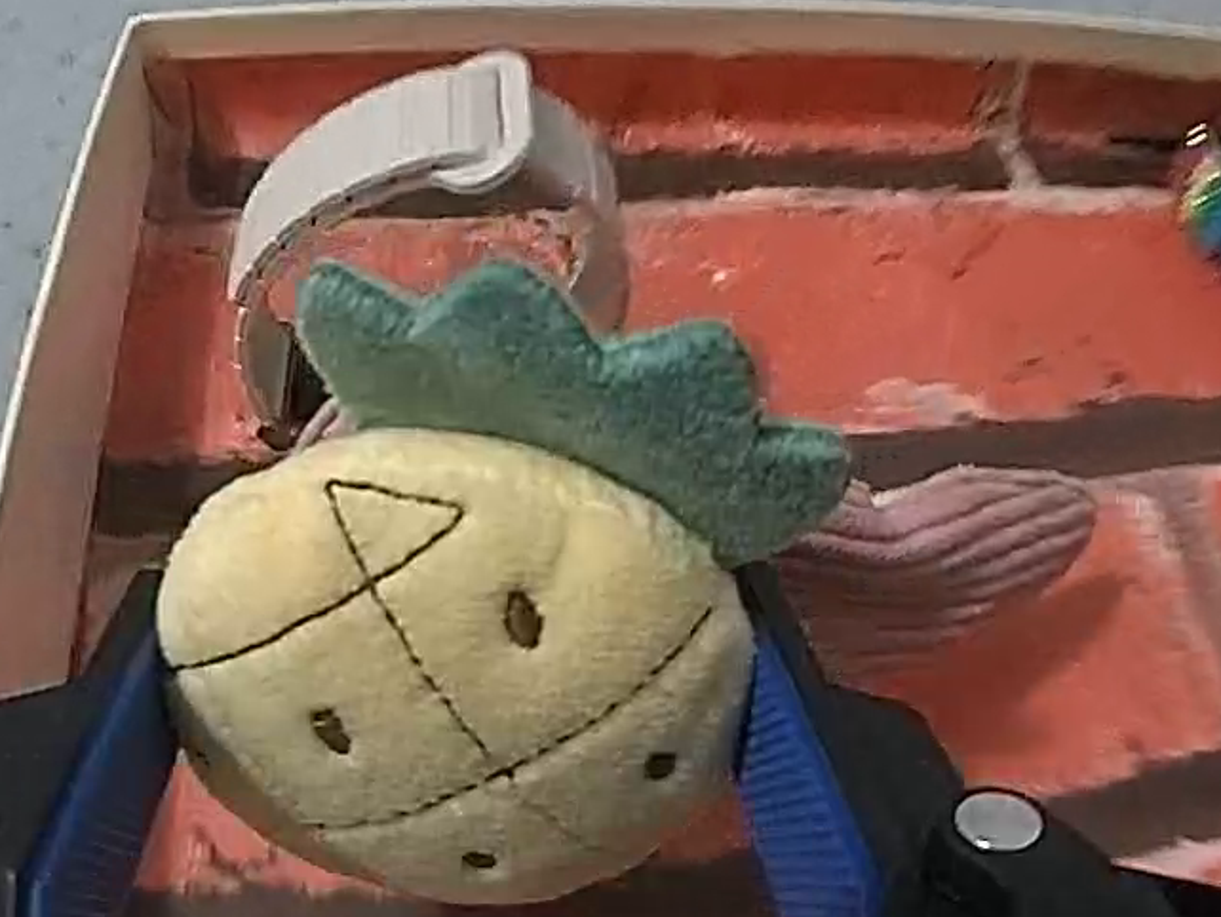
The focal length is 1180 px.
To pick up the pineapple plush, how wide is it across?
approx. 1.9 inches
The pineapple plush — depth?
approx. 3.8 inches
